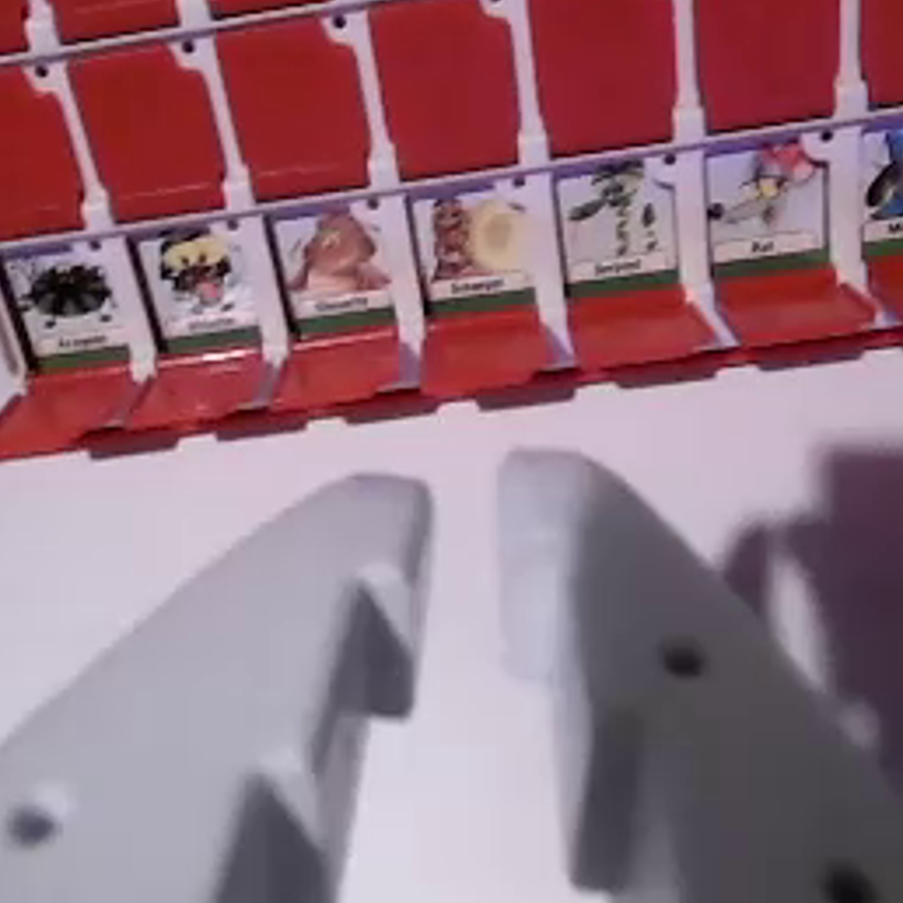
1. To grasp the small picture card near 617,208, what opening width is needed, in inches? No need to be exact. Reply in plain English.
Close to 1 inch.
